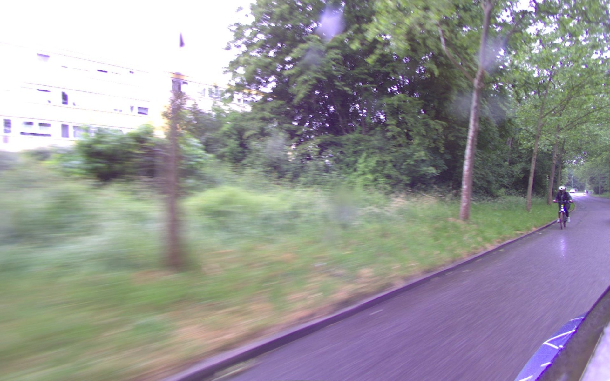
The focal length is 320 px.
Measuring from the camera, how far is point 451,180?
2021 centimetres

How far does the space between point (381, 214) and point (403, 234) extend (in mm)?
2492

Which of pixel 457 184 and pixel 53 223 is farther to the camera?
pixel 457 184

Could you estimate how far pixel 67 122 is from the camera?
26.2 m

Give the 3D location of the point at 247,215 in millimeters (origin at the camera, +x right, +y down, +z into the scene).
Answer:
(-1256, 649, 7427)

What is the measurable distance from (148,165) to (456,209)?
467 inches

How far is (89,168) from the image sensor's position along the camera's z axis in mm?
9850

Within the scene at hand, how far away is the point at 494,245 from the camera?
8.08m

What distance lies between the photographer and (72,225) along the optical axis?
19.3 feet

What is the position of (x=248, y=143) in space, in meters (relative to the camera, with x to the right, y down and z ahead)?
(-2.84, -2.25, 17.18)

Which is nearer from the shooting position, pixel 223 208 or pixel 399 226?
pixel 223 208

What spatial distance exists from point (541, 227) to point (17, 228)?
615 inches

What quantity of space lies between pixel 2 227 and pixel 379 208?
921 cm

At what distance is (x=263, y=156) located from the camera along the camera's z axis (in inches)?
582

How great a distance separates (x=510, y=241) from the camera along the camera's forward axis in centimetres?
901

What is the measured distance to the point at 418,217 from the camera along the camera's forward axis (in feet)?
37.1

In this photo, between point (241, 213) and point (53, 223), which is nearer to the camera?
point (53, 223)

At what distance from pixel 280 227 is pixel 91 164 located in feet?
22.5

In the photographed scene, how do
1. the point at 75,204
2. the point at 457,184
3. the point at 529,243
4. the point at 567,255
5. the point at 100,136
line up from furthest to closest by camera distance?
the point at 457,184 > the point at 100,136 > the point at 529,243 > the point at 567,255 > the point at 75,204

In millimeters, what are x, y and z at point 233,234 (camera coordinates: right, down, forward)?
(-1386, 938, 6476)

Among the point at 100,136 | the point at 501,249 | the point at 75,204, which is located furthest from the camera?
the point at 100,136

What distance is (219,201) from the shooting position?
24.9 ft

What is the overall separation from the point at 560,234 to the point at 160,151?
13.7m
